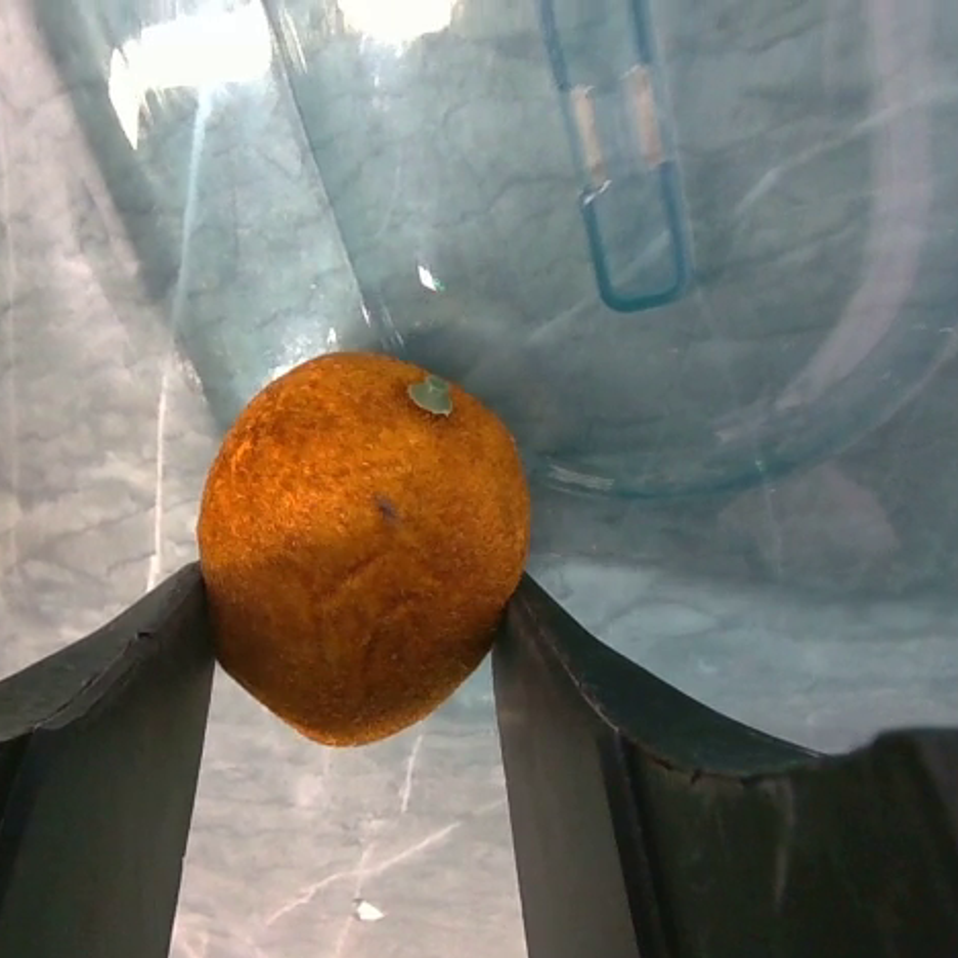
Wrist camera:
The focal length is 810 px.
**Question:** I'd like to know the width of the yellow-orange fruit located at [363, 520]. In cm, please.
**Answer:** It's about 5.2 cm across.

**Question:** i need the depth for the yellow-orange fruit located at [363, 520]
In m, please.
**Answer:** Estimated at 0.117 m.

